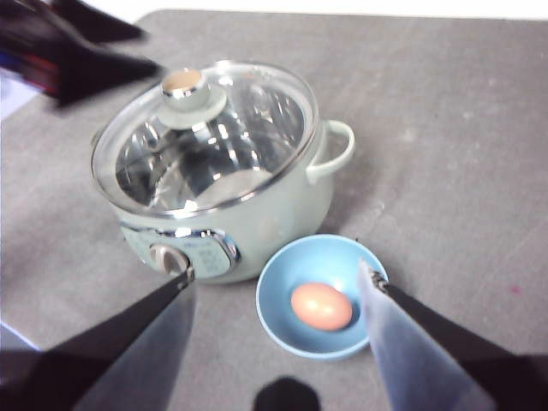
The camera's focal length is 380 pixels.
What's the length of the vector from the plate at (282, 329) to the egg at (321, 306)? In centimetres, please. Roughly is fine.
Somewhere around 4 centimetres.
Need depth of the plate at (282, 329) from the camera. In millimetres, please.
About 356 millimetres.
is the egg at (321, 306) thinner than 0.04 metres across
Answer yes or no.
no
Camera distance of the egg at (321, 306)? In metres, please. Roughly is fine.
Maybe 0.36 metres.
